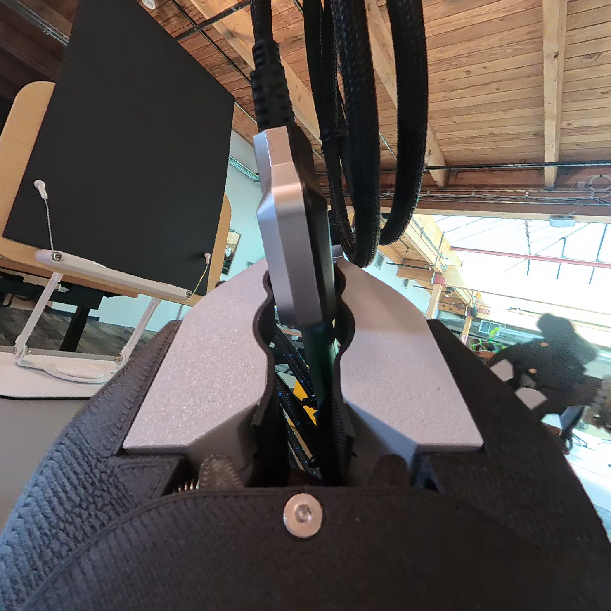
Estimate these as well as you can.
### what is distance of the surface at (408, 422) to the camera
6.8 centimetres

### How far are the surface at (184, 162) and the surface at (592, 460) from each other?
590.7 centimetres

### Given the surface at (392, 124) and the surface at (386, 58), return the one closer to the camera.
the surface at (386, 58)

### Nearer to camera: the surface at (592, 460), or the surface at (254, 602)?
the surface at (254, 602)

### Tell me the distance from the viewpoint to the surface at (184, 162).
56.3 centimetres

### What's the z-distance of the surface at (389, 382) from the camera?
7.6 centimetres

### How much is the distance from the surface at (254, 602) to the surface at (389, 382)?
4.6 centimetres

